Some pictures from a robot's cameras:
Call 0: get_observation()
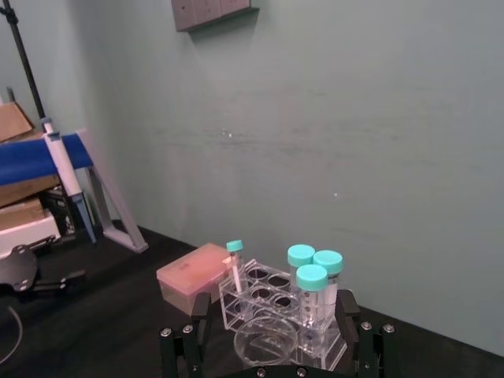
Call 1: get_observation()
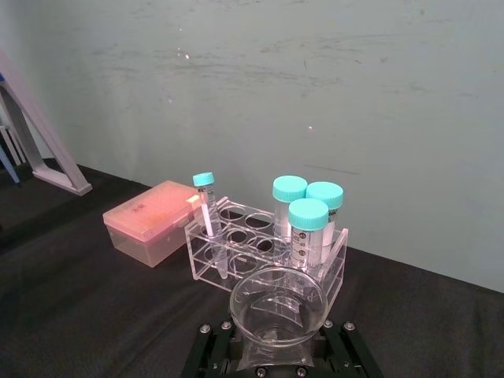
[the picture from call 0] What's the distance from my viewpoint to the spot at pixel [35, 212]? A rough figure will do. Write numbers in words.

one hundred sixty-six centimetres

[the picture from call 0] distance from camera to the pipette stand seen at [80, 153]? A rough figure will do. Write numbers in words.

sixty-one centimetres

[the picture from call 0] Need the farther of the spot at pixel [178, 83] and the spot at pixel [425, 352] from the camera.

the spot at pixel [178, 83]

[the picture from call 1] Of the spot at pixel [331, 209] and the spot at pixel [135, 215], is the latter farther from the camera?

yes

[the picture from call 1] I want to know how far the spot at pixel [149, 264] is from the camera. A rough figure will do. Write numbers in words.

thirty-eight centimetres

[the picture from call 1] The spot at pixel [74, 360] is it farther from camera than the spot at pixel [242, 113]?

no

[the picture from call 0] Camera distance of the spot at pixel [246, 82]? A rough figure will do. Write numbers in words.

seventy-nine centimetres

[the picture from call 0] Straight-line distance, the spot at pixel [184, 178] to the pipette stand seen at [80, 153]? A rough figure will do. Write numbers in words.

forty-eight centimetres

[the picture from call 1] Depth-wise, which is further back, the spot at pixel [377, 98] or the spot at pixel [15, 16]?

the spot at pixel [15, 16]

